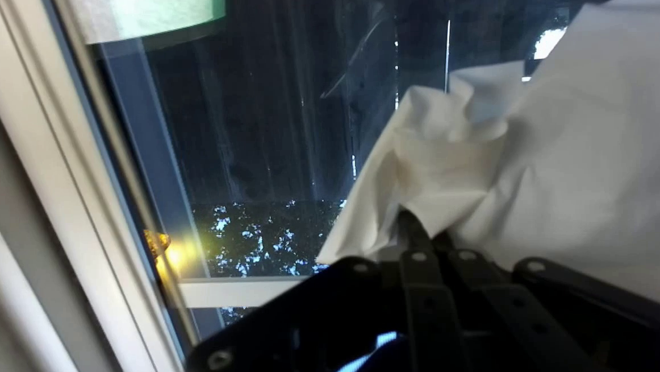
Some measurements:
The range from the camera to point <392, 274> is 125 millimeters.
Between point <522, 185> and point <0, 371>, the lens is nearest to point <522, 185>.
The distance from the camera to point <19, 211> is 167 millimeters.
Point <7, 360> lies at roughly 179 millimeters from the camera.
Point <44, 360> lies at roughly 187 millimeters from the camera.
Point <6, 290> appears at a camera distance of 170 millimeters.
